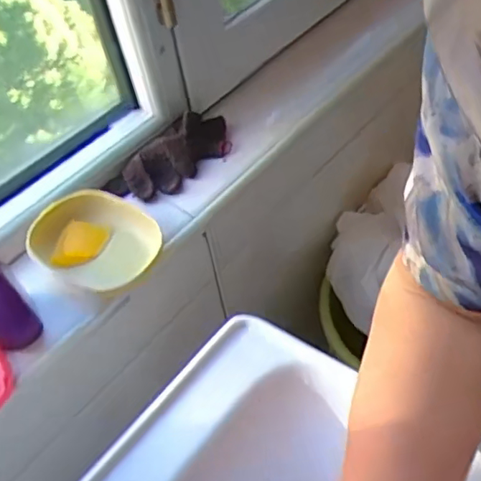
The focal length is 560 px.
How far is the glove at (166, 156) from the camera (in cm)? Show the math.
Edges: (122, 196), (221, 115)
Real size ≈ 16.3 cm
Apparent size = √((221 − 122)² + (196 − 115)²) = 128 px
Depth = focal length × real size ÷ apparent size = 560 × 16.3 ÷ 128 = 71.3 cm
